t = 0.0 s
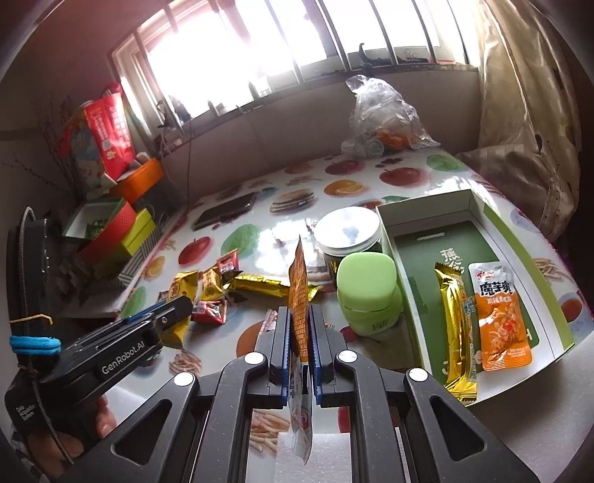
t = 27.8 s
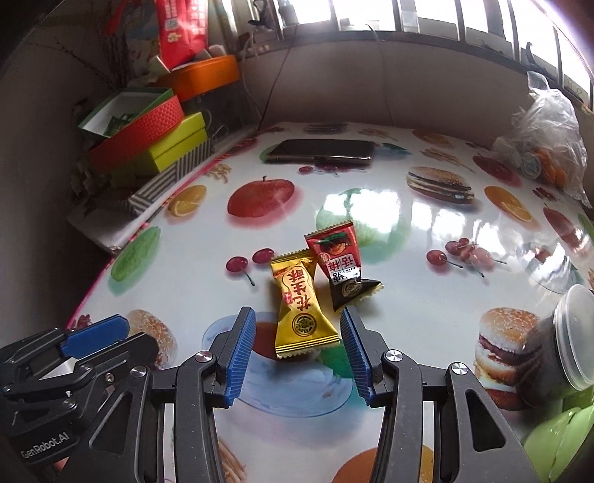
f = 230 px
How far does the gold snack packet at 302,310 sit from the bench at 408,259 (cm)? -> 9.8 centimeters
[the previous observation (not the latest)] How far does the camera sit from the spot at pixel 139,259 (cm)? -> 51.3 centimeters
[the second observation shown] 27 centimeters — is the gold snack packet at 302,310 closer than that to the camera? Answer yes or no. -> yes
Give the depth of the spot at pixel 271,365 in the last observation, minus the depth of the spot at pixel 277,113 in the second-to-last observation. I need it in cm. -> -43.2 centimeters
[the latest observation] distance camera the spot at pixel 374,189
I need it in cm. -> 24.3 centimeters
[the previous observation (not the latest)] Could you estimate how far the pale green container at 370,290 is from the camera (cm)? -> 16.1 centimeters
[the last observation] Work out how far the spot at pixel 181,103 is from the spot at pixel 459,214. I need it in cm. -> 52.3 centimeters
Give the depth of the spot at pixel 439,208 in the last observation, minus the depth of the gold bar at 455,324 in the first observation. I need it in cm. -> 5.7 centimeters
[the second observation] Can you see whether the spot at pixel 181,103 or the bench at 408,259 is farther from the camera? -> the spot at pixel 181,103
